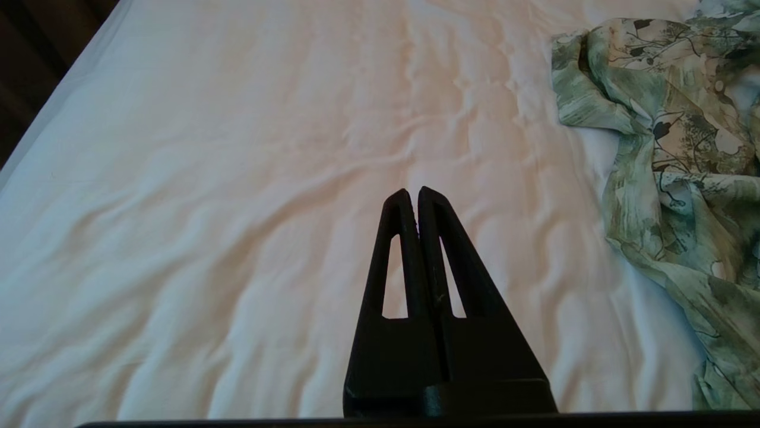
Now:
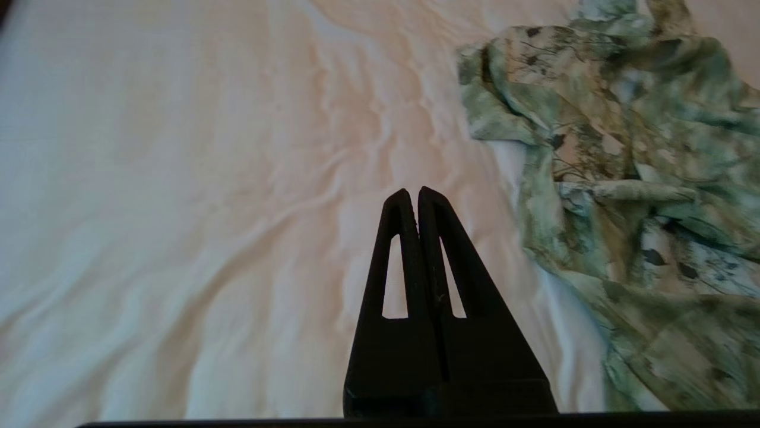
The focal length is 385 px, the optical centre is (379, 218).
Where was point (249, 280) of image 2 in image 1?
[310, 220]
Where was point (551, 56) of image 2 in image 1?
[660, 48]
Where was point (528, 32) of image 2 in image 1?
[636, 24]
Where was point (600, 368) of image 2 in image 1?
[691, 381]
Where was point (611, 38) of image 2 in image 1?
[738, 32]
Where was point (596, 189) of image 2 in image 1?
[707, 181]
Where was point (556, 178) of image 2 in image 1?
[655, 168]
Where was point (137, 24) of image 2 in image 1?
out of view
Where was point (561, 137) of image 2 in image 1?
[667, 125]
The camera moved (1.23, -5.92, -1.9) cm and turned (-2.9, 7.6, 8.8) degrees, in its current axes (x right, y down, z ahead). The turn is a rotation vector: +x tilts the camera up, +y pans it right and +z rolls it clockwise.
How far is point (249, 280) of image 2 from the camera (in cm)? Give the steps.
In image 1: (310, 220)
Lens distortion: small
Corrected for the turn = (310, 220) rotated by (2.9, -7.6, -8.8) degrees = (255, 215)
Shift in y = 215 - 280 = -65 px
Pixels from centre = 215 - 218 = -3 px
Depth = (focal length * move down - pixels from centre * move ahead) / shift = (385 * (-5.92) - (-3) * (-1.9)) / (-65) = (-2279.2 - 5.7) / (-65) = -2284.9 / (-65) = 35.2 cm
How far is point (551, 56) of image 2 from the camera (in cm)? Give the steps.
In image 1: (660, 48)
Lens distortion: small
Corrected for the turn = (660, 48) rotated by (2.9, -7.6, -8.8) degrees = (566, 3)
Shift in y = 3 - 56 = -53 px
Pixels from centre = 3 - 218 = -215 px
Depth = (focal length * move down - pixels from centre * move ahead) / shift = (385 * (-5.92) - (-215) * (-1.9)) / (-53) = (-2279.2 - 408.5) / (-53) = -2687.7 / (-53) = 50.7 cm
